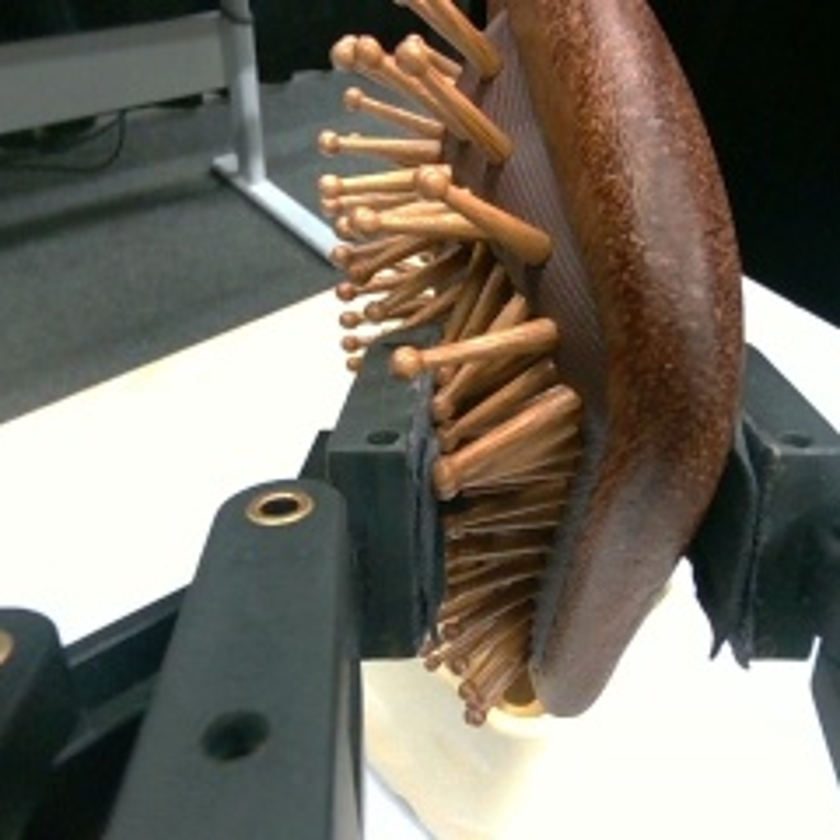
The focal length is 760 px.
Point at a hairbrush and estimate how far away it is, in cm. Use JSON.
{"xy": [533, 225], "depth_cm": 8.8}
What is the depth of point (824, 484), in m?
0.083
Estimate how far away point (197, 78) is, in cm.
155.6
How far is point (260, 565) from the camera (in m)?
0.067
